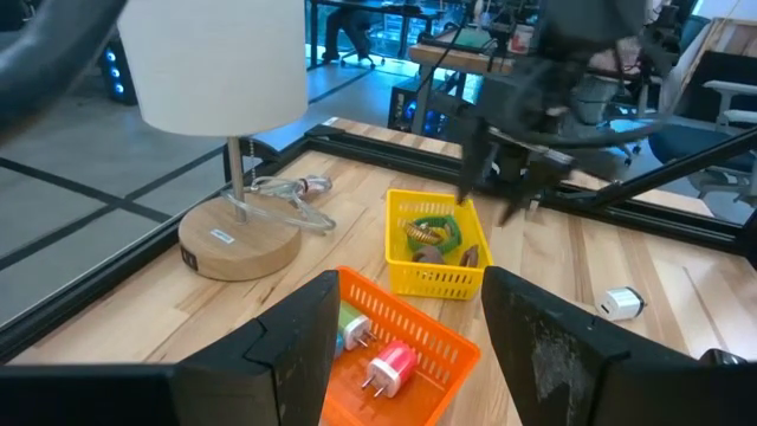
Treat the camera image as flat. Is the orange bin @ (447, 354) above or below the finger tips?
below
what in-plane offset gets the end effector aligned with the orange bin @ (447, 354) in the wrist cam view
4.6 centimetres to the right, 16.4 centimetres down
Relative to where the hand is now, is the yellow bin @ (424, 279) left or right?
right
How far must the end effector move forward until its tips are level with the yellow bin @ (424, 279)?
26.6 centimetres
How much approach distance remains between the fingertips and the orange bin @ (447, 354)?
16.8 centimetres
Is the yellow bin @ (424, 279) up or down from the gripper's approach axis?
down
